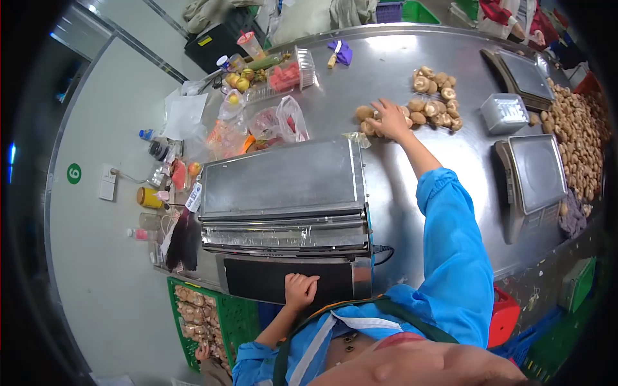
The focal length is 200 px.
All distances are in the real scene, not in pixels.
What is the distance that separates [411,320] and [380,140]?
542mm

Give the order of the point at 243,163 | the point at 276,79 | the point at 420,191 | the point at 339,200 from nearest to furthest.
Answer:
the point at 420,191
the point at 339,200
the point at 243,163
the point at 276,79

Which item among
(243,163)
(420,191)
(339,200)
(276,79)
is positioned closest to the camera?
(420,191)

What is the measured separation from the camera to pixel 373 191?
58.7 centimetres

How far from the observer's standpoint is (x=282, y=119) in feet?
1.73

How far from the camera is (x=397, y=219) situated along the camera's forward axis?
1.837ft

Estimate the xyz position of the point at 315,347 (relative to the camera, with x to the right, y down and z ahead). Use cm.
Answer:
(0.0, 21.0, 19.6)

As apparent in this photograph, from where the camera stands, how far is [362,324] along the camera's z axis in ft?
0.67

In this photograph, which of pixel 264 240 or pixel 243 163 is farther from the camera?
pixel 243 163

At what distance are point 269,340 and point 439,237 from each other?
0.43 meters

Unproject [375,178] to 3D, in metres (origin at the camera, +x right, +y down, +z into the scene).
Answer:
(0.185, -0.028, 0.594)

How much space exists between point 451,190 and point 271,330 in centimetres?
50.5

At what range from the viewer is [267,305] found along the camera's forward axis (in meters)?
0.90

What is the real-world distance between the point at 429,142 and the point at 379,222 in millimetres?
312

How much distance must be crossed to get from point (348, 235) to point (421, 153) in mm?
252

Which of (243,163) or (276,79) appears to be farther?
(276,79)

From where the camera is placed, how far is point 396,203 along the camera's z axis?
56.9 cm

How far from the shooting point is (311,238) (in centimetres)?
43.2

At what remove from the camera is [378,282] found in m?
0.51

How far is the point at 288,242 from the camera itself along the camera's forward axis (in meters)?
0.45

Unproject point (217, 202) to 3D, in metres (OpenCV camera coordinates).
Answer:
(-0.287, 0.044, 0.530)

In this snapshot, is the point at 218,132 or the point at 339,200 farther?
the point at 218,132

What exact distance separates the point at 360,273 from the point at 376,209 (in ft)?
0.67
